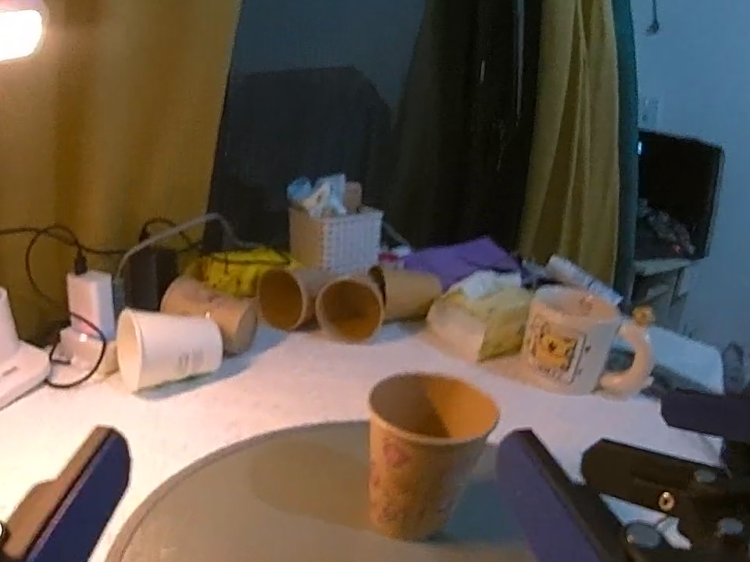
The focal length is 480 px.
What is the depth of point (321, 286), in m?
0.537
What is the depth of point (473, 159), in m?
1.139
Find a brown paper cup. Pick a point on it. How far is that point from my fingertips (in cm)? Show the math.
Where the fingertips would meet: at (308, 430), depth ≈ 13.1 cm
Brown paper cup: at (349, 304), depth ≈ 54.0 cm
Ahead = object depth − fingertip depth = 54.0 − 13.1 = 40.9 cm
Right of the fingertips ≈ 4.6 cm
Down from the fingertips ≈ -3.5 cm
Distance = √(ahead² + right² + down²) = √(40.9² + 4.6² + (-3.5)²) = 41.3 cm
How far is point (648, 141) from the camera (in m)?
1.525
